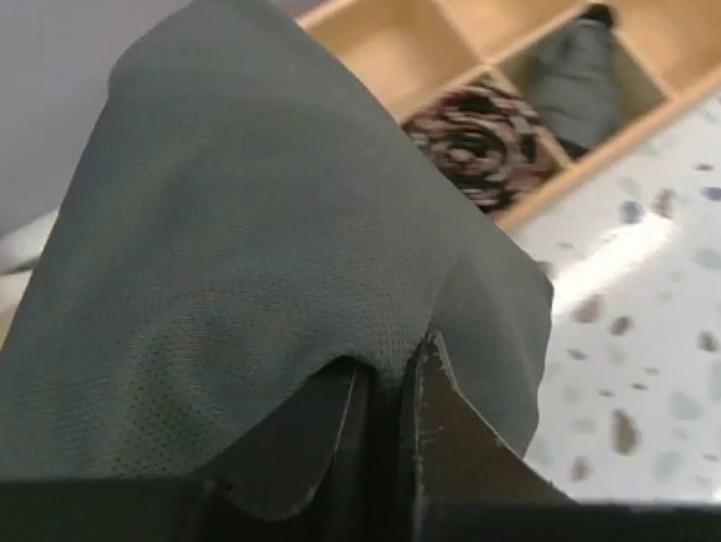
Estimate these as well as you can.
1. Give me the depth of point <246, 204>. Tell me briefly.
From where the picture was taken, point <246, 204> is about 5.2 in away.
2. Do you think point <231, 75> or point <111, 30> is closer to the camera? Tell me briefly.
Between point <231, 75> and point <111, 30>, the one closer to the camera is point <231, 75>.
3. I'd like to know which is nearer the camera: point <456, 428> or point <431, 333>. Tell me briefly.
For point <456, 428> versus point <431, 333>, closer to the camera is point <456, 428>.
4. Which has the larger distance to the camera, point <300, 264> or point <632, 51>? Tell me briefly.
Measured from the camera, the farther of point <300, 264> and point <632, 51> is point <632, 51>.
